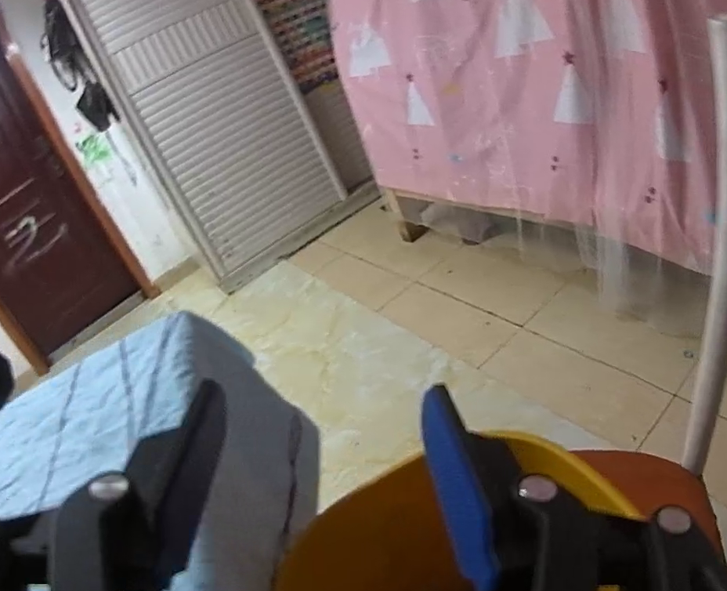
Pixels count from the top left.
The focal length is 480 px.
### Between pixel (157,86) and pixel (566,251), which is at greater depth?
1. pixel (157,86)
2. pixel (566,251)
1.

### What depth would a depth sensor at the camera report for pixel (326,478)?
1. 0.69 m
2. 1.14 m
2.

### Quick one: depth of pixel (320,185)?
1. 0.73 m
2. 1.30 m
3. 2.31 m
3.

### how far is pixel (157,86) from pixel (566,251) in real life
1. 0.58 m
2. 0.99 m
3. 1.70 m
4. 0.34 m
3.

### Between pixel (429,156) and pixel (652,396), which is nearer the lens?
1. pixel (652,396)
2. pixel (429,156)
1.

